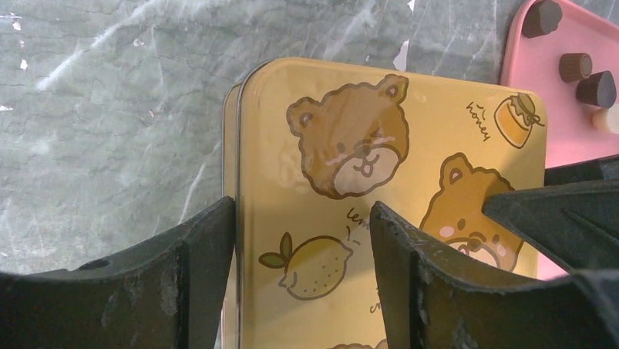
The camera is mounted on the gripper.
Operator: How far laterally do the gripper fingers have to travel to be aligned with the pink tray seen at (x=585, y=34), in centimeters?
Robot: It's 24.0cm to the right.
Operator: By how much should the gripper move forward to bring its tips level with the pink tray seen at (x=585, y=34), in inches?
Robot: I'd say 7.7in.
